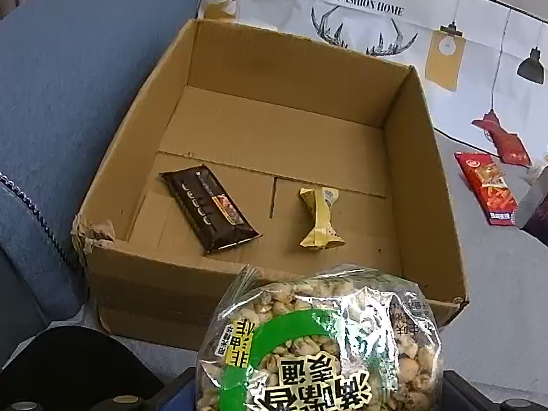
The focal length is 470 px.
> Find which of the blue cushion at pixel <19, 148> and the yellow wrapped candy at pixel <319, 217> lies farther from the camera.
yellow wrapped candy
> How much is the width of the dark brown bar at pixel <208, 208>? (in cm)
4.6
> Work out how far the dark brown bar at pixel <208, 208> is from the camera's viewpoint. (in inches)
16.5
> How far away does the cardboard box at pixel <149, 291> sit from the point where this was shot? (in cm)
31.1
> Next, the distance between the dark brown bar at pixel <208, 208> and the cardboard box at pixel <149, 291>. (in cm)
12.9
